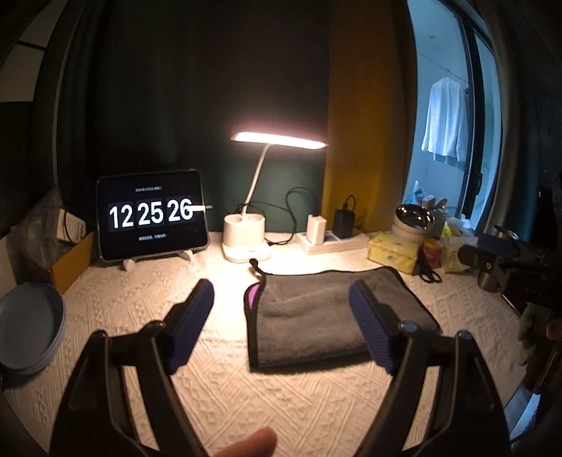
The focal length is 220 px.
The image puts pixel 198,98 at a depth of 389mm.
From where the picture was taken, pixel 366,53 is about 378mm away.
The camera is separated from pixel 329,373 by 213mm.
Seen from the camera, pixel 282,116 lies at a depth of 438mm.
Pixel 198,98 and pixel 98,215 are 331mm apart.
